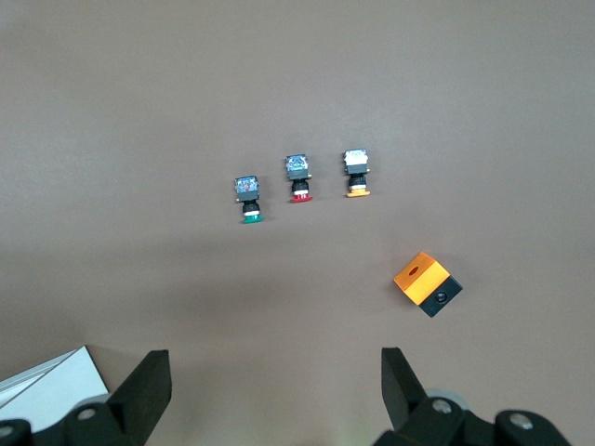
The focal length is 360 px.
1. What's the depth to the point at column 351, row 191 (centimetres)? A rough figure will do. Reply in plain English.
It's 60 cm away.
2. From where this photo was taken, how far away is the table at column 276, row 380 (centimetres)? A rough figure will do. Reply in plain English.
That's 68 cm.
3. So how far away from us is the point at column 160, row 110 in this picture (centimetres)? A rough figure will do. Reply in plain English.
Roughly 61 cm from the viewpoint.
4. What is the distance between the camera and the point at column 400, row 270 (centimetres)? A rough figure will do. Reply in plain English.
The point at column 400, row 270 sits about 64 cm away.
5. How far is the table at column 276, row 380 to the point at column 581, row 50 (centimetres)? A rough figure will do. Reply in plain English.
approx 77 cm
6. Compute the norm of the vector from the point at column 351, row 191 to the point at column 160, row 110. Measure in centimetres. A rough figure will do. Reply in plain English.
Estimated: 36 cm.
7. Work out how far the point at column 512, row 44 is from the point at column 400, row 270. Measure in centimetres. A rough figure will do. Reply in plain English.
It comes to 42 cm.
